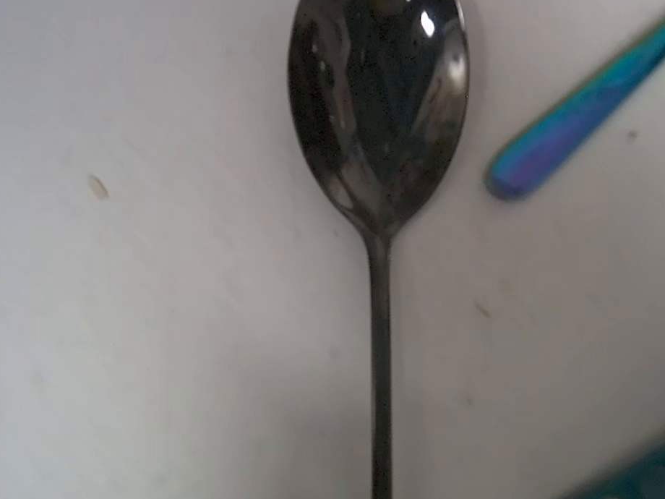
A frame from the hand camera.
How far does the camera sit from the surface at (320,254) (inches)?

Around 4.4 inches.

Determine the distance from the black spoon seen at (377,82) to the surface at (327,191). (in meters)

About 0.023 meters.

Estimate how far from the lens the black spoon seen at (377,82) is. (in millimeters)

103 millimeters, roughly.

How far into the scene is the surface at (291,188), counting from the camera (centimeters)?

I'd say 11.6 centimeters.

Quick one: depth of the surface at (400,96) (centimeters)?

Looks like 10.2 centimeters.

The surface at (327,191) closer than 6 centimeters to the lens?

No.

